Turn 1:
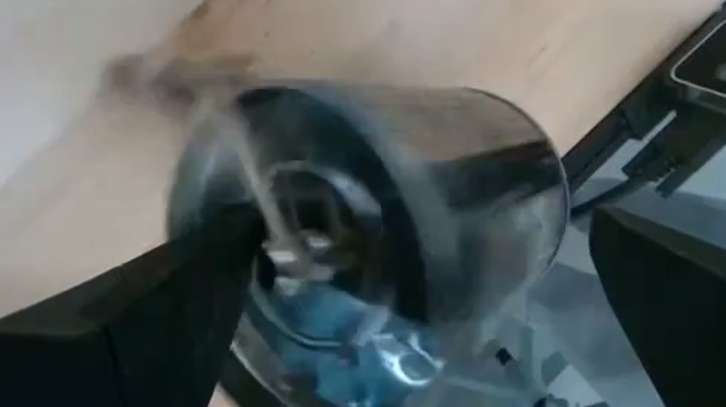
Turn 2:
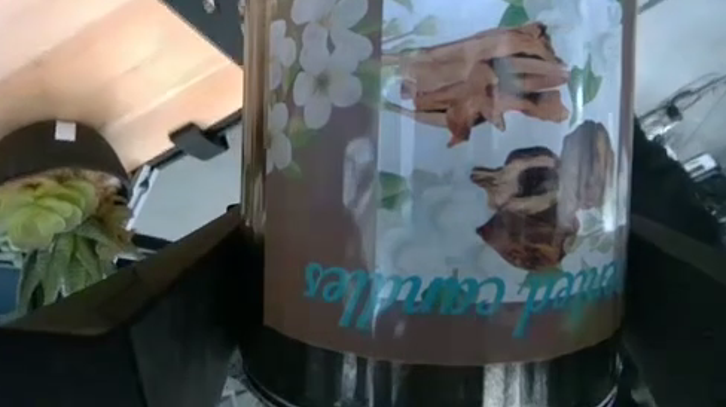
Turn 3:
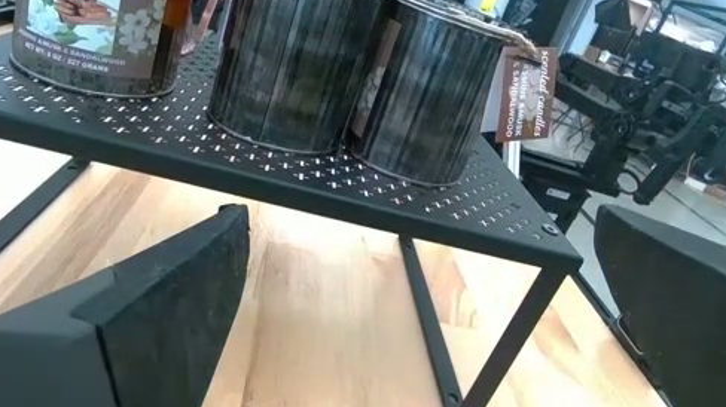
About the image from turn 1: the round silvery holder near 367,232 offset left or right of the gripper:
0.014 meters to the left
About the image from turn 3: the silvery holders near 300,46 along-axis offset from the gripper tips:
0.138 meters
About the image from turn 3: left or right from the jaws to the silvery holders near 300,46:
left
